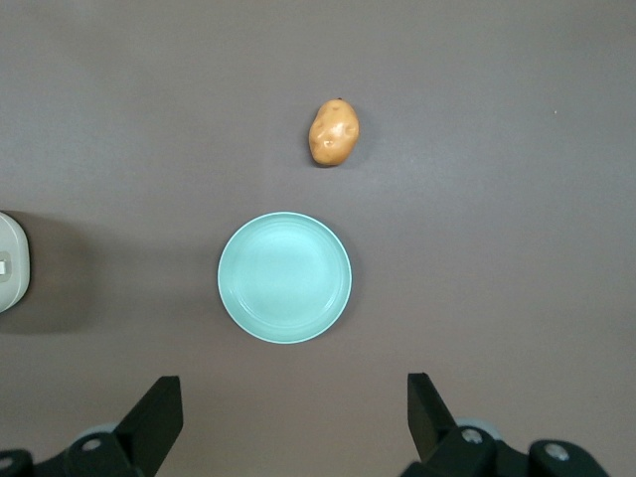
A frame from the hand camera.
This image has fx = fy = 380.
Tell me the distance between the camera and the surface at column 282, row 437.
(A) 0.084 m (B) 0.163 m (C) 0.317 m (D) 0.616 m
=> D
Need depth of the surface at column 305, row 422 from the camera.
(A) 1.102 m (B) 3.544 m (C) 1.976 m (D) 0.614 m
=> D
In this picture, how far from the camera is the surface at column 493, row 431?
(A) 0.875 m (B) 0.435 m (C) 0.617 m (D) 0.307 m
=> C
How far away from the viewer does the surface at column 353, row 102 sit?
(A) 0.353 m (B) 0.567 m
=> B
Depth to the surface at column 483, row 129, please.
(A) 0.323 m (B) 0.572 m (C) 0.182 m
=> B
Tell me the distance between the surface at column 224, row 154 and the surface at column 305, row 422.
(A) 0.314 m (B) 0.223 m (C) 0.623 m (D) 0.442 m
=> D
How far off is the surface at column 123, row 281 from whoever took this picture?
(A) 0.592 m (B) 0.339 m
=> A
